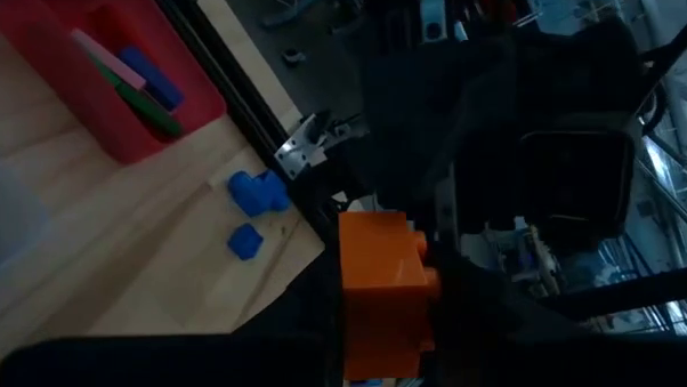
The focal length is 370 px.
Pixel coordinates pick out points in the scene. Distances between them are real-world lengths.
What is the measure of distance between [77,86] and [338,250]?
0.35 metres

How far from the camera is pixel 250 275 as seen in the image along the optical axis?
18.26 inches

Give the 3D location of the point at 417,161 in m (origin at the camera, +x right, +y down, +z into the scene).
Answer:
(0.023, -0.010, 0.113)

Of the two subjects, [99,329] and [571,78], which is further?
[99,329]

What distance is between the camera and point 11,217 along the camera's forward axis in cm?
28.7

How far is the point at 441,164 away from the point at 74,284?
0.33 metres

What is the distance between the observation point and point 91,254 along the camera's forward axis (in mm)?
324

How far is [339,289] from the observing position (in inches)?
3.07

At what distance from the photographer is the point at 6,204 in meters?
0.29

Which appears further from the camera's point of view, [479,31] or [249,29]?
[249,29]

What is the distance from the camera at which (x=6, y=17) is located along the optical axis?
31.9 cm

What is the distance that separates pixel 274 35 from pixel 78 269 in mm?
2426

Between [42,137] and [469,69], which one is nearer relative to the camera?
[469,69]

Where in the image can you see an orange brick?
(380, 276)

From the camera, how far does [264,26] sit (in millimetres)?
2380

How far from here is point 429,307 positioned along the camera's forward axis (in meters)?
0.09

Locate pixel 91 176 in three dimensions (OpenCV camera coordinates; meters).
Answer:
(-0.234, -0.016, 0.348)

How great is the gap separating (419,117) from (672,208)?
18.416ft

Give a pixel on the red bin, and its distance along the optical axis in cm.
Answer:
[95,82], 32.6 cm
